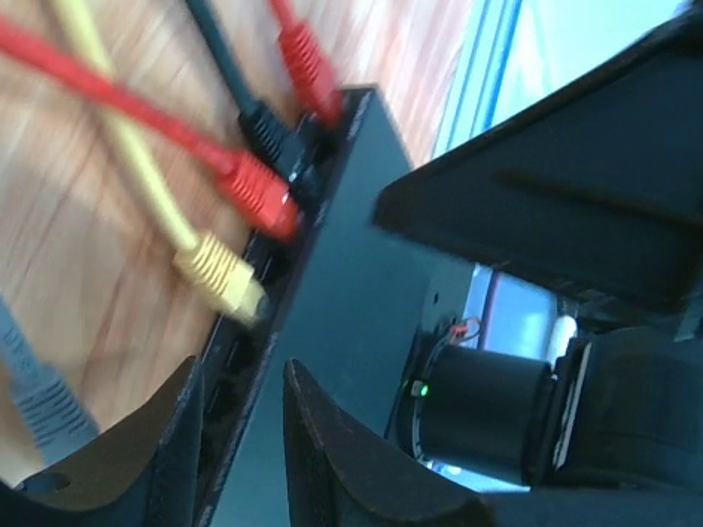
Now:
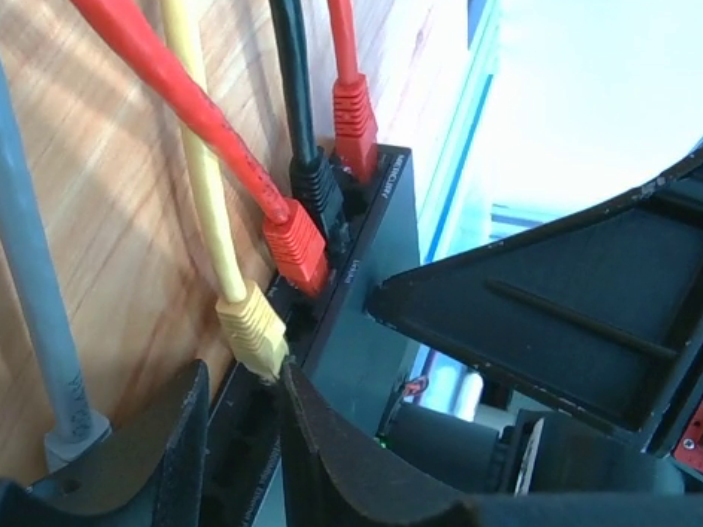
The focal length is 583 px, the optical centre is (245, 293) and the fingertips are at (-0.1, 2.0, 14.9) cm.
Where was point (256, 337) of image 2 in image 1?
[217, 281]
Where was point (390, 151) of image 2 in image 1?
[353, 91]
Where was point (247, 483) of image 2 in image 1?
[233, 417]
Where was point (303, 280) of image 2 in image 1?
[267, 227]
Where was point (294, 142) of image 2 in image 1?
[235, 98]
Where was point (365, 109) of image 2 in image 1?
[312, 55]
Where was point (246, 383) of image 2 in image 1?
[229, 330]
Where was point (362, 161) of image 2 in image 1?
[324, 105]
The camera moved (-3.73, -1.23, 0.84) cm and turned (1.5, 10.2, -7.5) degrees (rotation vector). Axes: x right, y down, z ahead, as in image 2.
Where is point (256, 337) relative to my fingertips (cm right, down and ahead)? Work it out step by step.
Match in image 1: (217, 281)
Lens distortion: small
Without the rotation = (217, 281) rotated by (-1.5, -10.2, 7.5) degrees = (112, 286)
Disparity in x = 112 − 256 = -144 px
Pixels from centre = 112 − 245 = -133 px
Depth = (focal length × move right − pixels from centre × move ahead) / disparity = (583 × (-3.73) − (-133) × 0.84) / (-144) = (-2174.59 − (-111.72)) / (-144) = -2062.87 / (-144) = 14.3 cm
Right of the camera = (x − centre x) × depth / focal length = (256 − 245) × 14.3 / 583 = 0.3 cm
Down from the camera = (y − centre y) × depth / focal length = (337 − 293) × 14.3 / 583 = 1.1 cm
Offset = (right, down, depth) − fingertips = (0.3, 1.1, 14.3) − (-0.1, 2.0, 14.9) = (0.4, -0.9, -0.6) cm
If I closed now, would that point be between the fingertips? maybe
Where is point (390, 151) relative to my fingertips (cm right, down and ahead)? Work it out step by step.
Match in image 1: (353, 91)
Lens distortion: small
Without the rotation = (353, 91) rotated by (-1.5, -10.2, 7.5) degrees = (271, 120)
Disparity in x = 271 − 390 = -119 px
Pixels from centre = 271 − 245 = 26 px
Depth = (focal length × move right − pixels from centre × move ahead) / disparity = (583 × (-3.73) − 26 × 0.84) / (-119) = (-2174.59 − 21.84) / (-119) = -2196.43 / (-119) = 18.5 cm
Right of the camera = (x − centre x) × depth / focal length = (390 − 245) × 18.5 / 583 = 4.6 cm
Down from the camera = (y − centre y) × depth / focal length = (151 − 293) × 18.5 / 583 = -4.5 cm
Offset = (right, down, depth) − fingertips = (4.6, -4.5, 18.5) − (-0.1, 2.0, 14.9) = (4.7, -6.5, 3.6) cm
If I closed now, would that point be between the fingertips? no
